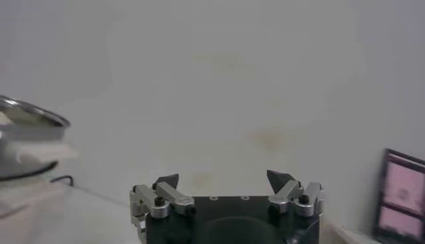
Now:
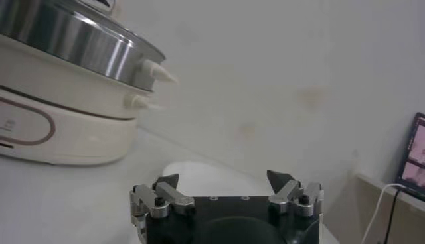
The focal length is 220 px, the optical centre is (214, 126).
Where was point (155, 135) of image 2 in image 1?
[97, 197]
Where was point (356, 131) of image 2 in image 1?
[324, 174]
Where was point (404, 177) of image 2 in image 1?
[382, 225]
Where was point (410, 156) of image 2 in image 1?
[386, 200]
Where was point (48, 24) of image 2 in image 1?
out of view
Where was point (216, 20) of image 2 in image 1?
[158, 64]
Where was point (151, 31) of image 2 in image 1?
[88, 81]
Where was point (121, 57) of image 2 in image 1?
out of view
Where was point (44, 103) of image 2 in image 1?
out of view
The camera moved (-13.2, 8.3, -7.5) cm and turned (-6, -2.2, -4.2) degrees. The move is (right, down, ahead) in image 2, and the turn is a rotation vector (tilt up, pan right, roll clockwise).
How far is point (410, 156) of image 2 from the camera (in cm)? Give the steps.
In image 1: (386, 200)
Lens distortion: small
Without the rotation = (386, 200) rotated by (6, 2.2, 4.2) degrees = (389, 189)
Shift in y = 189 − 156 = 33 px
Pixels from centre = 189 − 126 = 63 px
Depth = (focal length × move down − pixels from centre × move ahead) / shift = (220 × 8.3 − 63 × (-7.5)) / 33 = (1826 − (-472.5)) / 33 = 2298.5 / 33 = 69.7 cm
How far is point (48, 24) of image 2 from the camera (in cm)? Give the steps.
In image 1: out of view, so can't triangulate
Depth by eye ≈ 26.0 cm
